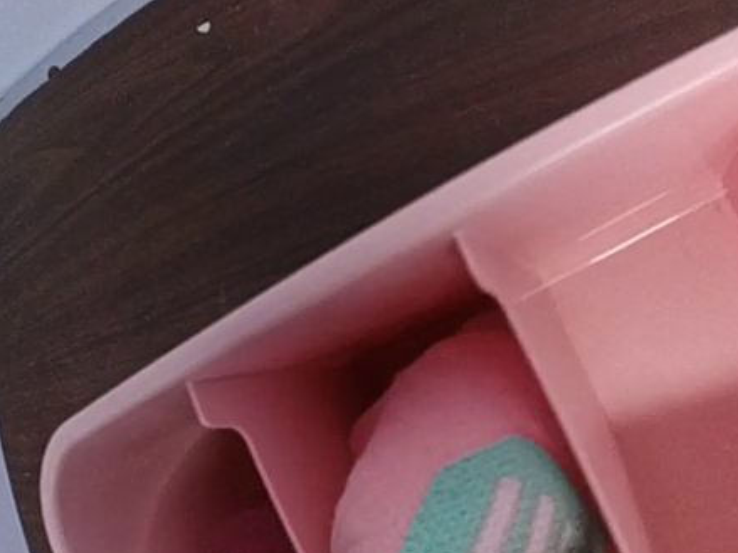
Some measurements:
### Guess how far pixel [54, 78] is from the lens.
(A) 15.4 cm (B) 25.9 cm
B

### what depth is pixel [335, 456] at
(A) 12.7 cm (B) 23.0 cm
A

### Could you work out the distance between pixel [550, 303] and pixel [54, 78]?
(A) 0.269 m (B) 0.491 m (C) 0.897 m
A

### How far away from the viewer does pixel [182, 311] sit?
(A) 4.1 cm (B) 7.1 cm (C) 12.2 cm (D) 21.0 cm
D

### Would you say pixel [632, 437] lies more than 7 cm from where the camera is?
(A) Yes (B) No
A

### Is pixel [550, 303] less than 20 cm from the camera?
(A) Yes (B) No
A

